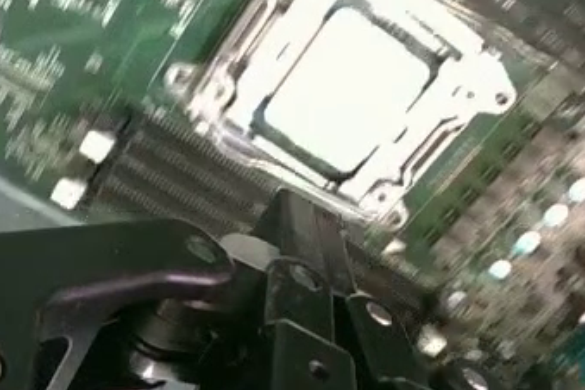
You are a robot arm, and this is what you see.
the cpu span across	1.6 in.
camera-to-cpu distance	8.8 in.
